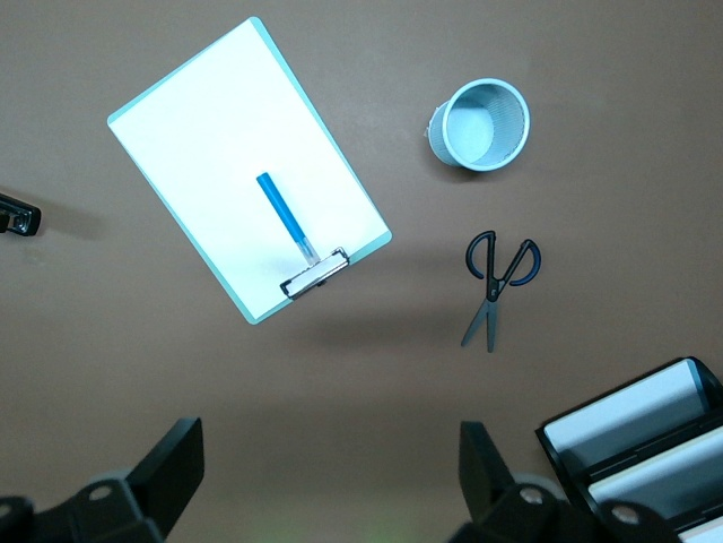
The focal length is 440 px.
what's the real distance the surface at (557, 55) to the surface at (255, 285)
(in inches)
Straight line: 18.3 in.
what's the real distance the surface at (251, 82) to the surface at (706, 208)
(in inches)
Straight line: 23.4 in.
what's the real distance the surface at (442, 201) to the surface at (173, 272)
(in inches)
Straight line: 14.0 in.
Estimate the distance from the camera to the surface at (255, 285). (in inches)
Depth: 22.3 in.
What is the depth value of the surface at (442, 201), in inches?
Roughly 21.7 in.
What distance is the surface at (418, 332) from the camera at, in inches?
I'd estimate 23.1 in.
